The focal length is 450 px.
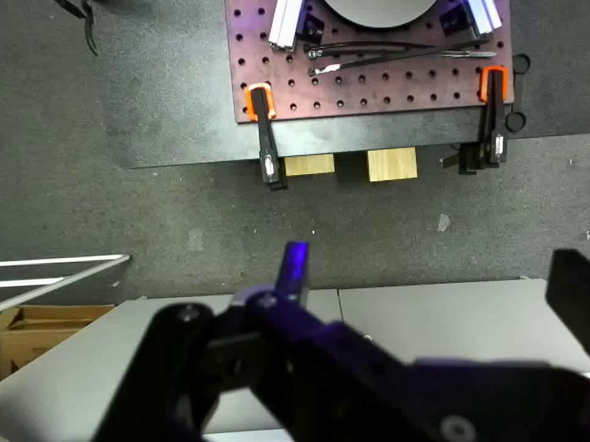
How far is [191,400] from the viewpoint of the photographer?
0.094m

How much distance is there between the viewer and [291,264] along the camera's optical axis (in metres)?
0.140

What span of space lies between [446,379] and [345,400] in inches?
0.83

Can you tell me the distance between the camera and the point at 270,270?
49.97 inches

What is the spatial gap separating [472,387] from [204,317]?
0.062m

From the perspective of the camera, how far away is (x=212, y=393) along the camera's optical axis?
11.5 cm

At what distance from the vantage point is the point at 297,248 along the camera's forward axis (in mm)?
150

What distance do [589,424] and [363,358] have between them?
3.9 cm

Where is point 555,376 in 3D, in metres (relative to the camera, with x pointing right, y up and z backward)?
(0.054, -0.032, -0.089)

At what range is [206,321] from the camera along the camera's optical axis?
10.9 centimetres

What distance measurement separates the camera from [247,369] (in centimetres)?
11.8

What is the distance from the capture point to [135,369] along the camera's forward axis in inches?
3.70

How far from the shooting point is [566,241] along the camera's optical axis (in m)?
1.191

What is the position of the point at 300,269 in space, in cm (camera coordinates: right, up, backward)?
(0.2, -1.5, -13.7)

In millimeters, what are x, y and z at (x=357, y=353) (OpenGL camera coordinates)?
(13, -26, -89)
